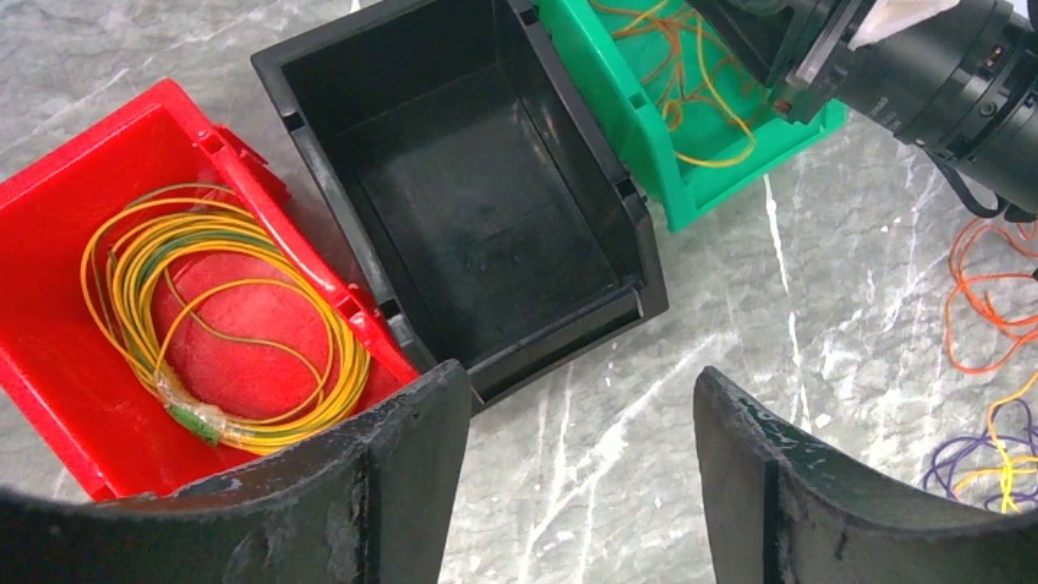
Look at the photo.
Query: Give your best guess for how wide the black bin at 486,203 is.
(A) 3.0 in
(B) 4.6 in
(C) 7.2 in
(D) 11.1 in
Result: (B)
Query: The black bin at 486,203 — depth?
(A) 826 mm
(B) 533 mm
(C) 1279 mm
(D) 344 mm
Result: (D)
